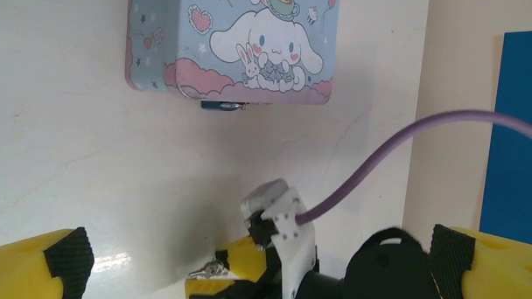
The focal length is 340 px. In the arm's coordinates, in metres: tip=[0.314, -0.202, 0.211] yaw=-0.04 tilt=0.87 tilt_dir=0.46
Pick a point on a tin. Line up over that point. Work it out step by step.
Tin: pixel (234, 13)
Where the gripper would land: (50, 152)
Error right in the picture: about 0.097 m
Error up in the picture: about 0.092 m
Picture right, in the arm's axes = (cos(yaw), sin(yaw)) = (cos(-0.04), sin(-0.04)) = (0.999, -0.040)
Picture up, in the arm's axes = (-sin(yaw), cos(yaw)) = (0.040, 0.999)
Move = error right * picture right + error up * picture up = 0.097 * (0.999, -0.040) + 0.092 * (0.040, 0.999) = (0.101, 0.088) m
Target = tip + move = (0.314, -0.202) + (0.101, 0.088) = (0.415, -0.114) m
Distance to move = sqrt(0.101^2 + 0.088^2) = 0.134 m
Lined up to begin with (within 0.02 m)? 0.134 >= 0.02, so no
